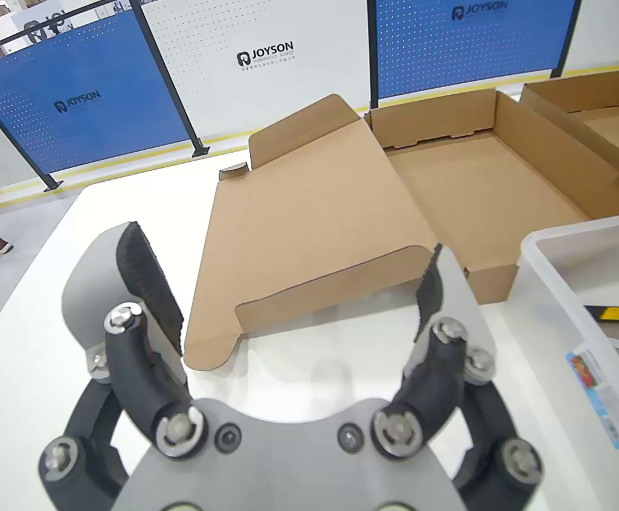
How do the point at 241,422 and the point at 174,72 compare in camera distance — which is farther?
the point at 174,72

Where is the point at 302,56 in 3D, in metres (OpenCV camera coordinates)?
(-0.048, -1.412, 1.933)

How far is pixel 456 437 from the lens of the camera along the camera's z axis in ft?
0.75

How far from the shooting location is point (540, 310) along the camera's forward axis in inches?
8.49

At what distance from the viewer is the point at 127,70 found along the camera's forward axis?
1893 mm

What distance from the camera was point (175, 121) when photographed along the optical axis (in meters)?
2.21

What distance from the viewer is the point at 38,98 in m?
1.95

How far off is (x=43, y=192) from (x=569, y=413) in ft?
11.15

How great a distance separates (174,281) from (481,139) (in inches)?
20.40

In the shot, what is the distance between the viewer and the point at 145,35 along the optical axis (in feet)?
5.74

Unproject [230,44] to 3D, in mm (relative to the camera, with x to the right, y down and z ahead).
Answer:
(-542, -1445, 1838)

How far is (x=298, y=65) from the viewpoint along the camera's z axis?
1.98 meters

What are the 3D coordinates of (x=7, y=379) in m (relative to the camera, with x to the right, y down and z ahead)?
(-0.356, 0.148, 0.312)

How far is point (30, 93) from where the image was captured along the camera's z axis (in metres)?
1.92

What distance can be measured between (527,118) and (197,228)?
1.660 ft

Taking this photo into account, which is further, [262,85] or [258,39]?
[262,85]

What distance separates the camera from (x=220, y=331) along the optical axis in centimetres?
30.0

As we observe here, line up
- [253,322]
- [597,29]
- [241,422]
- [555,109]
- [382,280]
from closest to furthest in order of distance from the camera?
[241,422] → [382,280] → [253,322] → [555,109] → [597,29]

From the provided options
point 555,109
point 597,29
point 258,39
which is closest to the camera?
point 555,109

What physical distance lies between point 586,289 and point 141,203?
624mm

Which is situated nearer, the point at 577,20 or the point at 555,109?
the point at 555,109

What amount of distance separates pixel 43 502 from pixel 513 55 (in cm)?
313.6

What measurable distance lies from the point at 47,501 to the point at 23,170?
3350 millimetres
